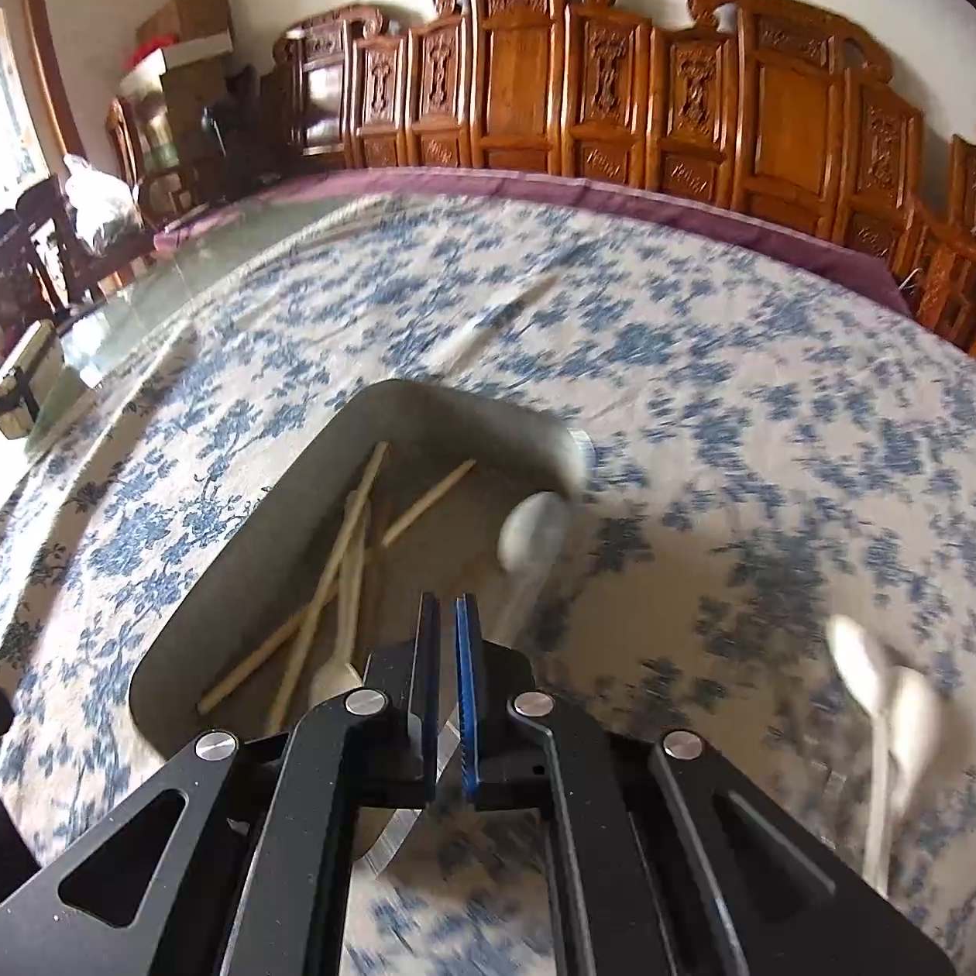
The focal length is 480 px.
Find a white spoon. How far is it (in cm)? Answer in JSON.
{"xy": [533, 533], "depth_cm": 21.7}
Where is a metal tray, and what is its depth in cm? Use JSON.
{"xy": [266, 572], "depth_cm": 21.0}
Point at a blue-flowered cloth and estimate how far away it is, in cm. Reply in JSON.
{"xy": [799, 456], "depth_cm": 24.7}
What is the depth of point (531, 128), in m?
0.972
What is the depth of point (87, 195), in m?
1.145
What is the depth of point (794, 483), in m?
0.236
